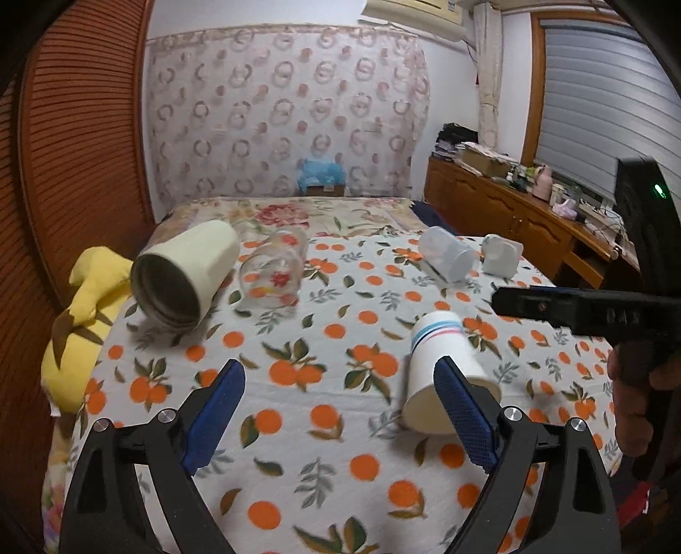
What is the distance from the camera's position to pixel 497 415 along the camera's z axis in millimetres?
69

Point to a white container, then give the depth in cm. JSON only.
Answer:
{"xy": [502, 255], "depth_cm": 35.9}

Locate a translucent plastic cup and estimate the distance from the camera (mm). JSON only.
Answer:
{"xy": [447, 255], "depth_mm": 324}

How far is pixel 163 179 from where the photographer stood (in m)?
1.673

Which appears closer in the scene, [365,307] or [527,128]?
[365,307]

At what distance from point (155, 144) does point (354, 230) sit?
1832 mm

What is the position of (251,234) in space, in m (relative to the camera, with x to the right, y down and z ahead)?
(-0.364, -0.230, 1.021)

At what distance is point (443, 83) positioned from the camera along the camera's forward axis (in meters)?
1.658

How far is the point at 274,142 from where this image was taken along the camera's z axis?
1786 mm

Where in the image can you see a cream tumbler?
[183, 277]

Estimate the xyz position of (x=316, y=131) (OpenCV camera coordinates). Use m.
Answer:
(-0.185, -1.266, 1.811)

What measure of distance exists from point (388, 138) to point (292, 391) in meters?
2.222

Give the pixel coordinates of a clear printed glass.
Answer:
(273, 272)

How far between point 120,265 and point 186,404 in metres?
0.540

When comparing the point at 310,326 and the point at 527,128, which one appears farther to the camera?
the point at 527,128

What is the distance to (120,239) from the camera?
2.499 feet

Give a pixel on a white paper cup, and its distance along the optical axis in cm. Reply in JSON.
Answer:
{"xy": [435, 350], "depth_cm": 17.2}

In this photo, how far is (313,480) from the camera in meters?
0.141

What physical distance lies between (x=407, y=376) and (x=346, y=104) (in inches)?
84.81

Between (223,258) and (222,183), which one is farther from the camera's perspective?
(222,183)

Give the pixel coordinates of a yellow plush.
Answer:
[85, 324]

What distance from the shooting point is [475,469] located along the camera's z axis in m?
0.143

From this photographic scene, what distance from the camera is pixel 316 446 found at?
0.162 metres
